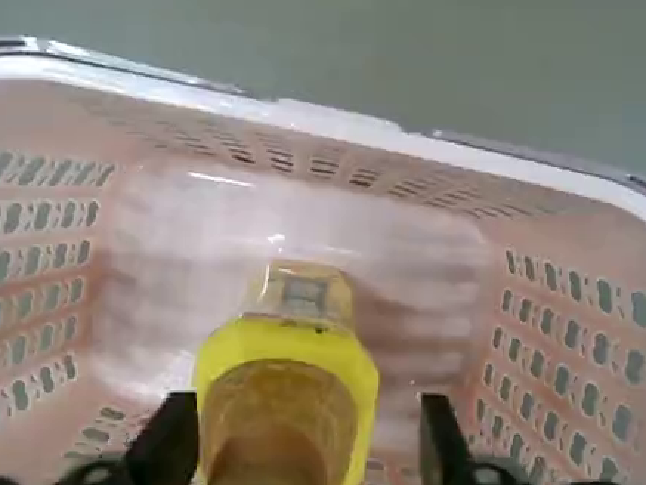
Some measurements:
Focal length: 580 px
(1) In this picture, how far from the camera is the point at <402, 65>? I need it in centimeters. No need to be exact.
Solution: 34 centimeters.
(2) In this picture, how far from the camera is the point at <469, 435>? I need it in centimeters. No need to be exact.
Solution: 34 centimeters.
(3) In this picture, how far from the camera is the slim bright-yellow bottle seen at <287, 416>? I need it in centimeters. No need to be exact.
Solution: 16 centimeters.
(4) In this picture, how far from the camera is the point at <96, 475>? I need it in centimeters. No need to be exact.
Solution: 11 centimeters.
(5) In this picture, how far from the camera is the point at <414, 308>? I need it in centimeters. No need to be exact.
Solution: 35 centimeters.
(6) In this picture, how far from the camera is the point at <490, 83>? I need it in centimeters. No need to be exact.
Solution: 35 centimeters.
